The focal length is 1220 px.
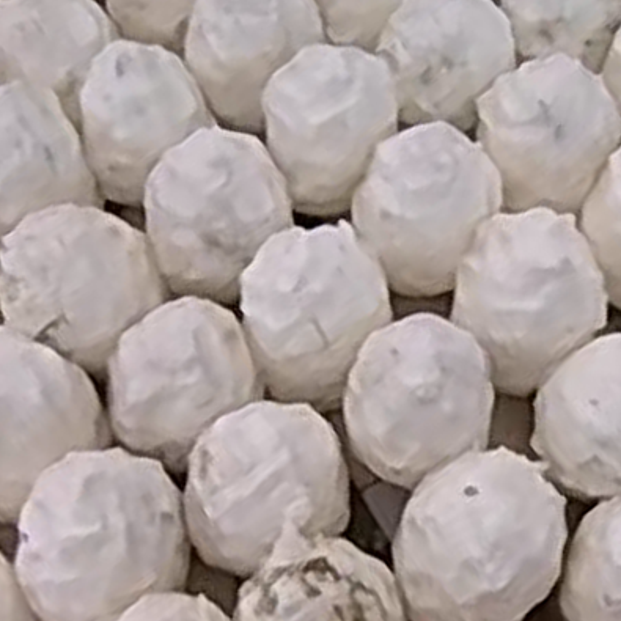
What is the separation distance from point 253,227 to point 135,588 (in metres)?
0.20

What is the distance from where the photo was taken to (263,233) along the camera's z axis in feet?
2.33

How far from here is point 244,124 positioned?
77.9 cm

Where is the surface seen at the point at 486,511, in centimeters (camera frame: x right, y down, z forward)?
(9.1, 10.3, 63.4)

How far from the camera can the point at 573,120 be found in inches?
27.37

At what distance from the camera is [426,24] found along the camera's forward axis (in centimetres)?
71.7

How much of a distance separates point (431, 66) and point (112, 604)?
0.35 m

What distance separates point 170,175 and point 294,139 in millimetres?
76

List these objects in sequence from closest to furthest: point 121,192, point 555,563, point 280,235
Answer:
point 555,563 → point 280,235 → point 121,192

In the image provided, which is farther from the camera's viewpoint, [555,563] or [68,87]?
[68,87]

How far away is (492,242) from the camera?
0.69 m

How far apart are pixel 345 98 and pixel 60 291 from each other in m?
0.19

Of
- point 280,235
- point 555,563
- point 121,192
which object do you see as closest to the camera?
point 555,563

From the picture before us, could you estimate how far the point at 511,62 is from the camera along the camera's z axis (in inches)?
29.06

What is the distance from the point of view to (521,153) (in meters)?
0.70

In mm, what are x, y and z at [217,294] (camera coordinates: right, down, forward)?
(-53, -10, 721)

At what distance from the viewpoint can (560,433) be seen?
0.66 m

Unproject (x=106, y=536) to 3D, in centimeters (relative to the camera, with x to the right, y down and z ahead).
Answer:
(-10.0, 11.0, 62.7)

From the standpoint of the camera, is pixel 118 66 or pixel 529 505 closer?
pixel 529 505

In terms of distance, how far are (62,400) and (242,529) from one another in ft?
0.39

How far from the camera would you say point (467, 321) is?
0.70 metres

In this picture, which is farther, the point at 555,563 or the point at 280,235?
the point at 280,235

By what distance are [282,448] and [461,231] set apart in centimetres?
16.3
